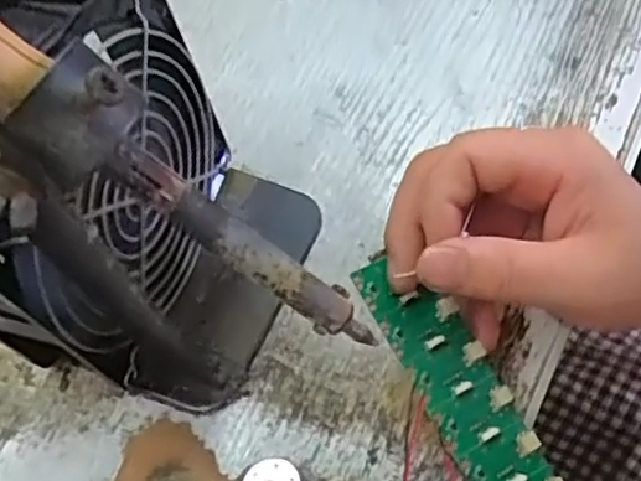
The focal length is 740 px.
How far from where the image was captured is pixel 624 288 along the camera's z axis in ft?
0.790

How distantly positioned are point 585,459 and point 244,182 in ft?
0.833

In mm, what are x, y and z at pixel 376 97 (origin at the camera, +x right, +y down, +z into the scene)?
(29, -69, 374)

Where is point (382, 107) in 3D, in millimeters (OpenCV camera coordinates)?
(32, -64, 371)

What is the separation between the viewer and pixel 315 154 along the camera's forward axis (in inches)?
14.37

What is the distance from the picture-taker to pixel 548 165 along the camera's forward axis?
0.245 m

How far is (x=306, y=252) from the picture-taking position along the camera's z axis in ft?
1.119

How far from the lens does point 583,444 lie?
16.25 inches

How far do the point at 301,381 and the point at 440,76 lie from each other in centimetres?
16.9

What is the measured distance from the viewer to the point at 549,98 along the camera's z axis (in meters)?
0.359

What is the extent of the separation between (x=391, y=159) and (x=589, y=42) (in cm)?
12.1

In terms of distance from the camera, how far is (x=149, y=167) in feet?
0.669

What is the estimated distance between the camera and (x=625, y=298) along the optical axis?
241 mm

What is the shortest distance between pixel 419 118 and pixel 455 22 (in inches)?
2.44

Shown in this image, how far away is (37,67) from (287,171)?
177 mm

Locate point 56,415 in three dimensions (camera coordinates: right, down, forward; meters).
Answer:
(-0.106, 0.073, 0.319)

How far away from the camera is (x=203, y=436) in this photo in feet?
1.000

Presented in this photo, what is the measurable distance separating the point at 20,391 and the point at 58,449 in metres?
0.032
